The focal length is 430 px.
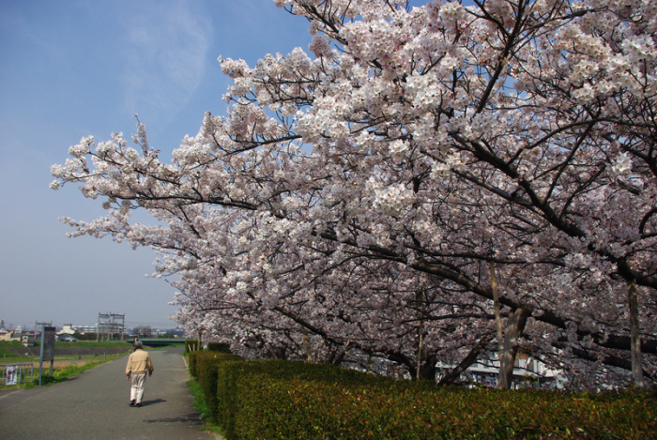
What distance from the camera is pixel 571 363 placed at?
7473 millimetres

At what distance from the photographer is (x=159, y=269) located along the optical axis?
496 inches

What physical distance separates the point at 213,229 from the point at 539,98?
6.62 metres

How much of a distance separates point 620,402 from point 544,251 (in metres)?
3.12

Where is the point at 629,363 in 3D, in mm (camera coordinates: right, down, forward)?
(4480, 2139, 6379)

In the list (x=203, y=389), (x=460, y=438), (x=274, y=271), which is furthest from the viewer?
(x=203, y=389)

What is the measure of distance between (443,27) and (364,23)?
725 mm

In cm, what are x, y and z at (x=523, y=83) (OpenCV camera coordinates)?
(238, -167, 523)

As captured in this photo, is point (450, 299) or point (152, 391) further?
point (152, 391)

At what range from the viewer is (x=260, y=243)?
5.34 m

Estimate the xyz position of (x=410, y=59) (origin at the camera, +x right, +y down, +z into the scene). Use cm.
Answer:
(76, -149, 398)

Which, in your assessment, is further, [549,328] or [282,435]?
[549,328]

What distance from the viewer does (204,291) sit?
10.2 meters

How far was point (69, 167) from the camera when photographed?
6426 millimetres

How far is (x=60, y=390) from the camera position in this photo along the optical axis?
13133mm

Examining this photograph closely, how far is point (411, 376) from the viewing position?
10.1m

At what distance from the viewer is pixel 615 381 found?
802 centimetres

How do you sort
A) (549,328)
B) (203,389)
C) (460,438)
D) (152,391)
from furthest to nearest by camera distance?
(152,391)
(203,389)
(549,328)
(460,438)

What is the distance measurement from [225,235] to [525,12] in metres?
5.76

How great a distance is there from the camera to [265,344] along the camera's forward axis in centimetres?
1412

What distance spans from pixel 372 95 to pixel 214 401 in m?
6.95

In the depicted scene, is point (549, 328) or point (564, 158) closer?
point (564, 158)

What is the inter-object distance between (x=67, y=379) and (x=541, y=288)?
57.3 feet
